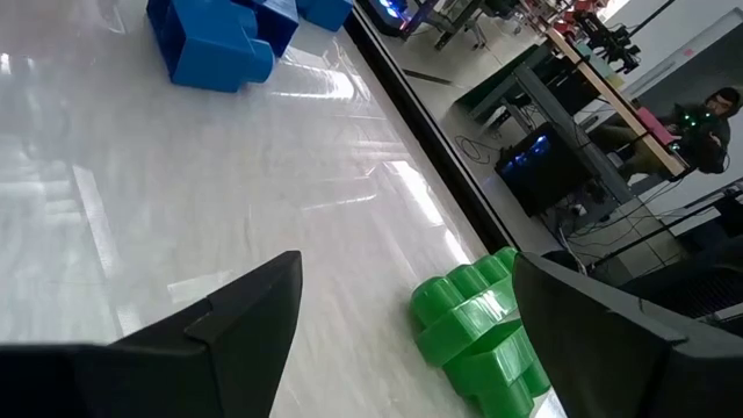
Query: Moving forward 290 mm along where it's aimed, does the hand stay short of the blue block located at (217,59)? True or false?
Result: False
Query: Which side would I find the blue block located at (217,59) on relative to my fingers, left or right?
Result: Left
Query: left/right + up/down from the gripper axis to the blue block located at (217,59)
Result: 98 mm to the left, 60 mm up
